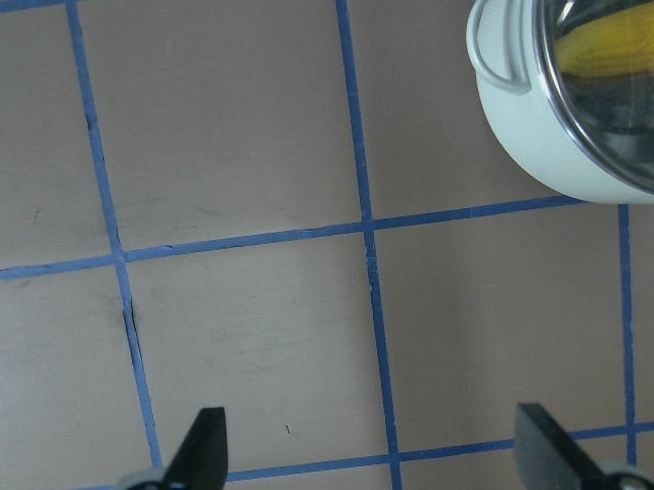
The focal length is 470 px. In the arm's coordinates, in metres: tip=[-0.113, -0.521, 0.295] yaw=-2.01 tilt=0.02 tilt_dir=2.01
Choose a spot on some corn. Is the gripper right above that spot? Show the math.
Corn: pixel (614, 45)
Going straight down, the gripper lands at: (347, 268)
Error right in the picture ≈ 0.199 m
Error up in the picture ≈ 0.183 m
Picture right, in the arm's axes = (cos(yaw), sin(yaw)) = (cos(-2.01), sin(-2.01)) = (-0.425, -0.905)
Picture up, in the arm's axes = (-sin(yaw), cos(yaw)) = (0.905, -0.425)
Move = error right · picture right + error up · picture up = 0.199 · (-0.425, -0.905) + 0.183 · (0.905, -0.425) = (0.081, -0.258) m
Target = tip + move = (-0.113, -0.521) + (0.081, -0.258) = (-0.032, -0.779) m
Length of the move = √(0.081² + (-0.258)²) = 0.270 m
Lined up (within 0.02 m)? 0.270 ≥ 0.02, so no
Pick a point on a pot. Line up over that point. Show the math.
Pot: pixel (544, 76)
Going straight down, the gripper lands at: (347, 268)
Error right in the picture ≈ 0.119 m
Error up in the picture ≈ 0.147 m
Picture right, in the arm's axes = (cos(yaw), sin(yaw)) = (cos(-2.01), sin(-2.01)) = (-0.425, -0.905)
Picture up, in the arm's axes = (-sin(yaw), cos(yaw)) = (0.905, -0.425)
Move = error right · picture right + error up · picture up = 0.119 · (-0.425, -0.905) + 0.147 · (0.905, -0.425) = (0.082, -0.170) m
Target = tip + move = (-0.113, -0.521) + (0.082, -0.170) = (-0.031, -0.691) m
Length of the move = √(0.082² + (-0.170)²) = 0.189 m
Lined up already (within 0.02 m)? 0.189 ≥ 0.02, so no
